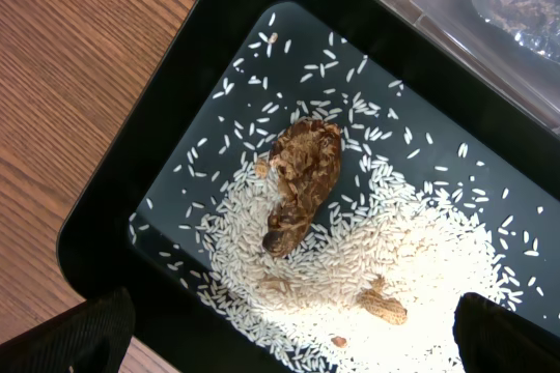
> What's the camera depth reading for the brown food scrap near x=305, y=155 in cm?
15.6 cm
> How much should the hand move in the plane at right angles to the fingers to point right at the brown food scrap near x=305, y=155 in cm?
right 0.5 cm / up 1.7 cm
